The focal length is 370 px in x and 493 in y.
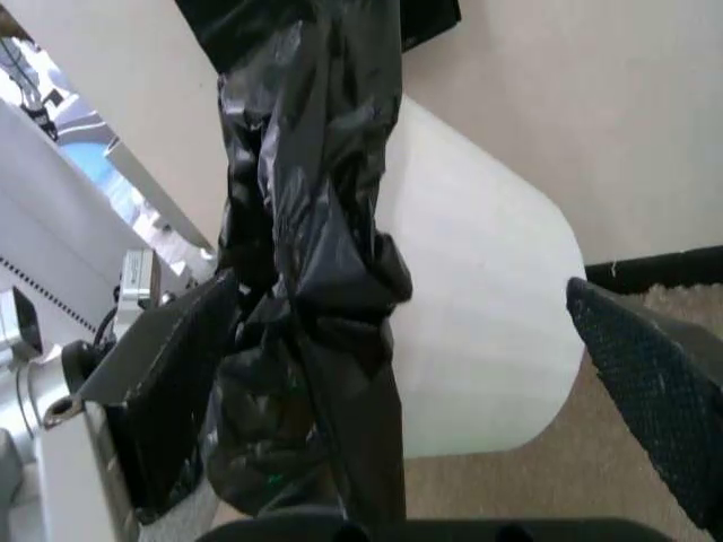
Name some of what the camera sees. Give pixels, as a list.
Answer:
- bin (486, 328)

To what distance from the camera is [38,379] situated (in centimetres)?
28.9
